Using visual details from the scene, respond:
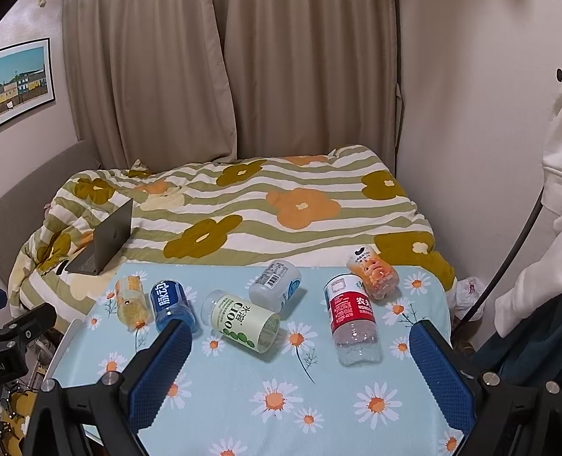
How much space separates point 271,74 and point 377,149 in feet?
2.622

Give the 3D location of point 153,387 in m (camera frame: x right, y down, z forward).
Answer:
(-0.046, 0.054, 0.070)

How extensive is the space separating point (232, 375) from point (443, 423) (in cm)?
30.5

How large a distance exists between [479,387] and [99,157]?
7.143 ft

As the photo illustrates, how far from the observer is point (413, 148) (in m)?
1.212

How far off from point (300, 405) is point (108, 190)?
1.369m

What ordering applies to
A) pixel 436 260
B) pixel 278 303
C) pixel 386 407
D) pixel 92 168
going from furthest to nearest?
1. pixel 92 168
2. pixel 436 260
3. pixel 278 303
4. pixel 386 407

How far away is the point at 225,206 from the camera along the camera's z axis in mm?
1077

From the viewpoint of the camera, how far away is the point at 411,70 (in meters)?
1.058

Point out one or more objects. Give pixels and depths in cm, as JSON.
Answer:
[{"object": "daisy cloth", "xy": [298, 417], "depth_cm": 26.4}]

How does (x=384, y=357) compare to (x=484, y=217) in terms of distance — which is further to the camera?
(x=484, y=217)

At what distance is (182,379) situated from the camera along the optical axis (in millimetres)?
318

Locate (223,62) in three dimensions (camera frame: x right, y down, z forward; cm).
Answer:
(-32.9, -91.8, 119.9)

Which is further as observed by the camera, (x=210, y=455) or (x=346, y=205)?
(x=346, y=205)

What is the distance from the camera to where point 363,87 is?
1363 millimetres

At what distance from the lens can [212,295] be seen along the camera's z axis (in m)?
0.374

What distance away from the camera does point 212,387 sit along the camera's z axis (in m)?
0.307

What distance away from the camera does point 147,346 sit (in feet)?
1.202
